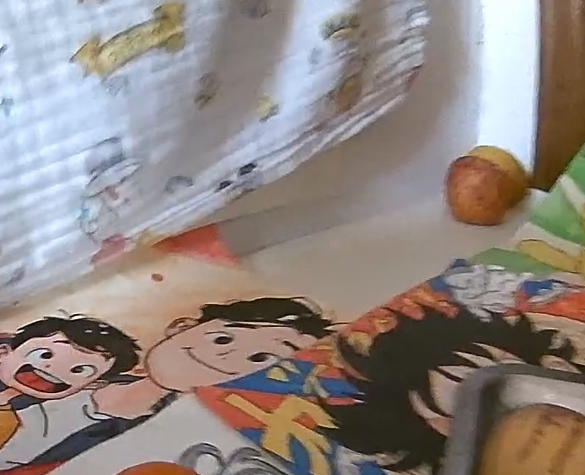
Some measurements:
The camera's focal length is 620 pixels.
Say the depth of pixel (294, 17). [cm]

approximately 42.7 cm

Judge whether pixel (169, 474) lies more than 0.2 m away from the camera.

no

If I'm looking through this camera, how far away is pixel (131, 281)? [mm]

approximately 390 mm

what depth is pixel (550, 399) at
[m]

approximately 0.289 m

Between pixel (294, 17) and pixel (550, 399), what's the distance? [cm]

approximately 29.4 cm

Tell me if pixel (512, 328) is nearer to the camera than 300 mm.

no

